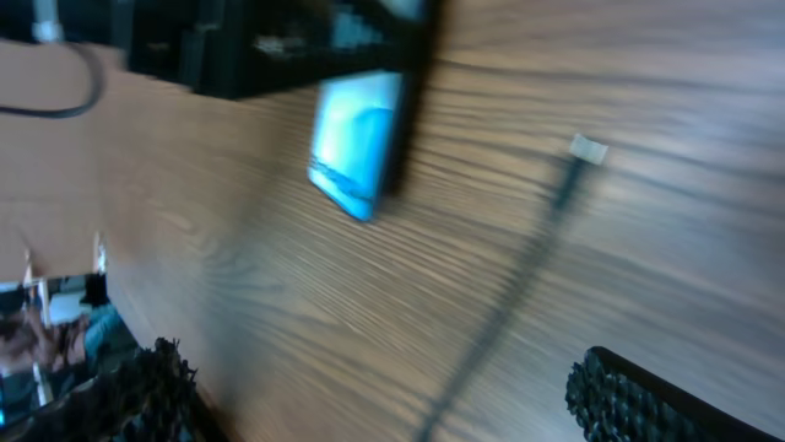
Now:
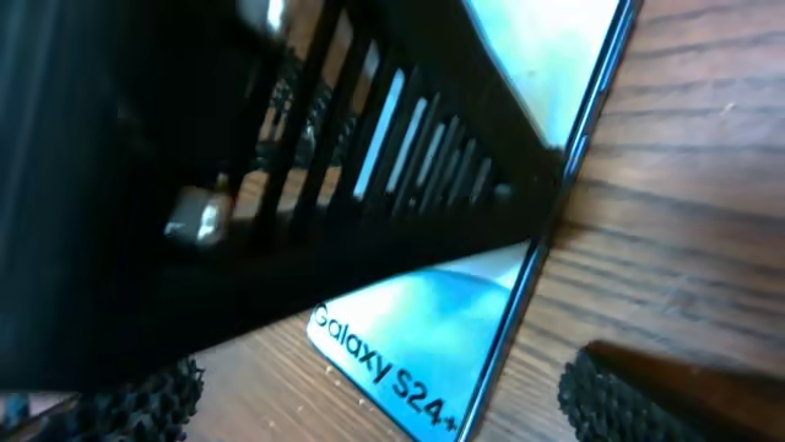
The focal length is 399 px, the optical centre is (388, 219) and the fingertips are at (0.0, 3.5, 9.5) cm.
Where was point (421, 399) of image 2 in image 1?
[354, 191]
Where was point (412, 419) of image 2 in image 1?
[350, 203]
